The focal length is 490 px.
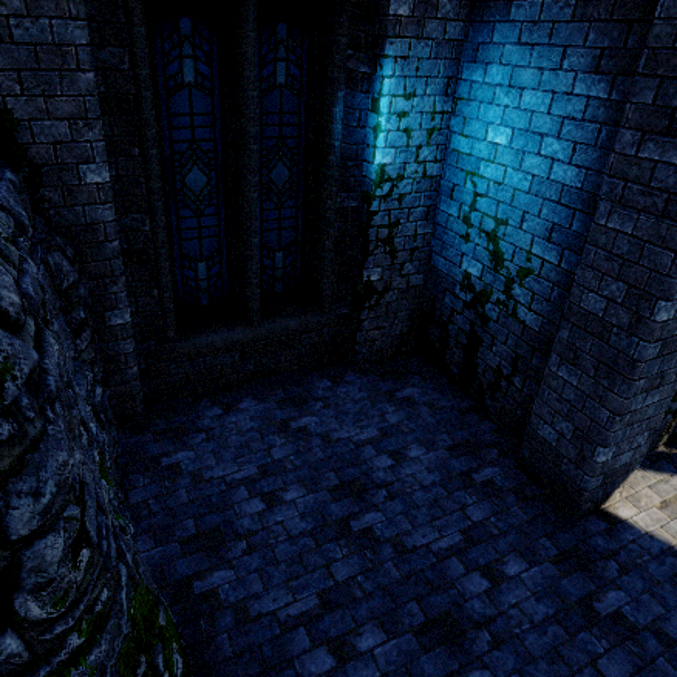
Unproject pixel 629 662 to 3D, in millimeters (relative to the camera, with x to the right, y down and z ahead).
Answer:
(2197, 2434, 4108)

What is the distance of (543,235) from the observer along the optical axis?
200 inches

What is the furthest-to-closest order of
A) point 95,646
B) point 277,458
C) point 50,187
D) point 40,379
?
1. point 277,458
2. point 50,187
3. point 95,646
4. point 40,379

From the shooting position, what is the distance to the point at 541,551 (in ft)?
15.9

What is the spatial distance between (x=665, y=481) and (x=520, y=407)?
5.42ft

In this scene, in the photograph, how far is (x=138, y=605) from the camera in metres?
2.93

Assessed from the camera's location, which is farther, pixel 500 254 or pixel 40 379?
pixel 500 254

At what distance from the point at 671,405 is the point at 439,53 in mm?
4609

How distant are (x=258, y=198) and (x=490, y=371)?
3.51 meters

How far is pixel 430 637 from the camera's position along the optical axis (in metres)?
4.11

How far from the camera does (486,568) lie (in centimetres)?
466

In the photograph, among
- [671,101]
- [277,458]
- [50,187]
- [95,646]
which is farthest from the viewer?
[277,458]

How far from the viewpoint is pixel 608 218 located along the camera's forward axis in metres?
4.11

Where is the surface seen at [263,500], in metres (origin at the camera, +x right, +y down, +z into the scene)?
(-0.77, 1.59, 5.05)

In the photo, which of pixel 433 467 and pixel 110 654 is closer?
pixel 110 654

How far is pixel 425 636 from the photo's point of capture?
4119 millimetres

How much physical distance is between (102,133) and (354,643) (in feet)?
15.3

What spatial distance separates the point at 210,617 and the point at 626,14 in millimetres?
5836

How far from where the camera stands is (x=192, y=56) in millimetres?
4643

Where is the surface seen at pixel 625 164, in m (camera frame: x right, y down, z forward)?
(2.23, -1.38, 3.90)

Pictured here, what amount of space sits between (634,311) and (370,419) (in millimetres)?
3120

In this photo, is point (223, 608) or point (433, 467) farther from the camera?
point (433, 467)

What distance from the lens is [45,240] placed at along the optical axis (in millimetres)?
4019
